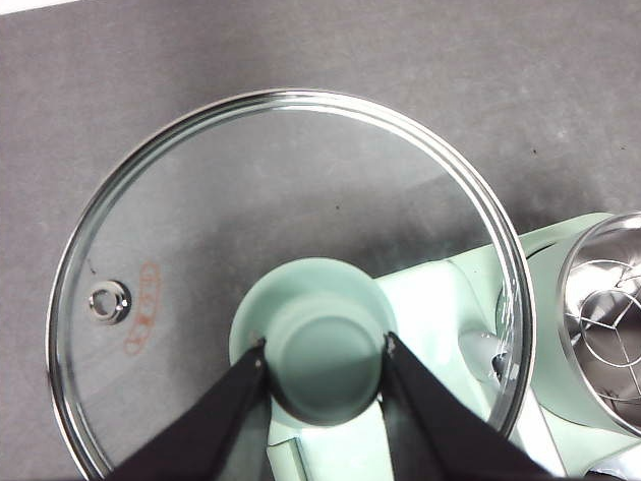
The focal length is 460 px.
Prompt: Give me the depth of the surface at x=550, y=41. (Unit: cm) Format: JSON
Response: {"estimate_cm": 53.2}

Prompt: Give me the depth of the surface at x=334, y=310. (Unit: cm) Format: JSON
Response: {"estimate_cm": 10.4}

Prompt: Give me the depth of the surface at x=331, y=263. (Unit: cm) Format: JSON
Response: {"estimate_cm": 11.7}

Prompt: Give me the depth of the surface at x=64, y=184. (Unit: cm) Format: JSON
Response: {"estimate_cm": 43.6}

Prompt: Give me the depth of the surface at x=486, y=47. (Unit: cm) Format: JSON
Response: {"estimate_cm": 52.2}

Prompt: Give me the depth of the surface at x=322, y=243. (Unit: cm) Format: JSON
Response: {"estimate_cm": 44.7}

